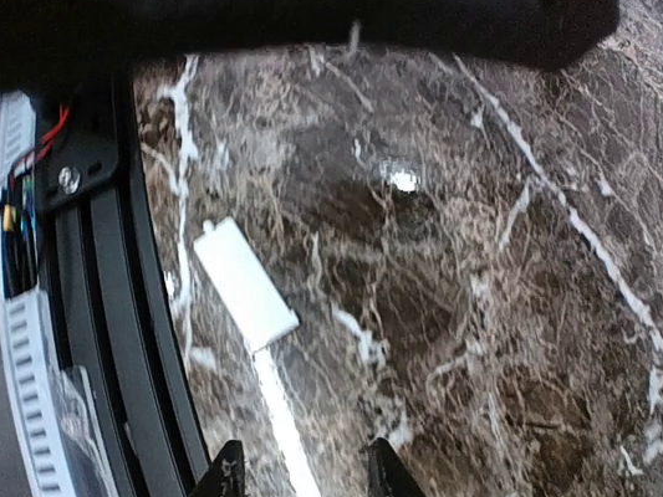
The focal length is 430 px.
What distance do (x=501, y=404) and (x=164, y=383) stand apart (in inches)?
6.13

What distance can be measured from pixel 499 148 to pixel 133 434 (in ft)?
0.741

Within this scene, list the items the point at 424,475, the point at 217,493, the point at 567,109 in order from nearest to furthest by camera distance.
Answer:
the point at 217,493
the point at 424,475
the point at 567,109

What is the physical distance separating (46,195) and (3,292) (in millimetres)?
71

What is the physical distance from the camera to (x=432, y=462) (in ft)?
0.524

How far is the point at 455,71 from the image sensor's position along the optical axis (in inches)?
7.97

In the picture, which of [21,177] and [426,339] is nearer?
[426,339]

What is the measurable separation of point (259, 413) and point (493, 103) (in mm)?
185

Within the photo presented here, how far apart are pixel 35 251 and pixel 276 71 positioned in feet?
0.603

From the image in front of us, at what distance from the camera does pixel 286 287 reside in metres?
0.189

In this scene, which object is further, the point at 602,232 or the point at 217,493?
the point at 602,232

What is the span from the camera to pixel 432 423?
16.4 cm

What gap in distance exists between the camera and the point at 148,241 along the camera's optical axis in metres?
0.207

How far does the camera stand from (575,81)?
0.191 metres

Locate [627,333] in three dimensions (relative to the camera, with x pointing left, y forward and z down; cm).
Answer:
(-13.3, 15.8, 3.8)

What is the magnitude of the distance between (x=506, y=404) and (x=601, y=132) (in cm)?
14.0

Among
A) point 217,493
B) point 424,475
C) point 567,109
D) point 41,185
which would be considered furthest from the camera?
point 41,185

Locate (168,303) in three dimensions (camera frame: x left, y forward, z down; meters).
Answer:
(0.079, 0.197, 0.027)

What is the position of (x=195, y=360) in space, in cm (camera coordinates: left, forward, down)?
(6.3, 18.7, 5.3)

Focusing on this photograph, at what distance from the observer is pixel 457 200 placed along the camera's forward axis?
7.34 inches

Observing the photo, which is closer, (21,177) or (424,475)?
(424,475)

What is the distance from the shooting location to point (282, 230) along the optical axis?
0.644 ft

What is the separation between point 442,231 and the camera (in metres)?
0.184
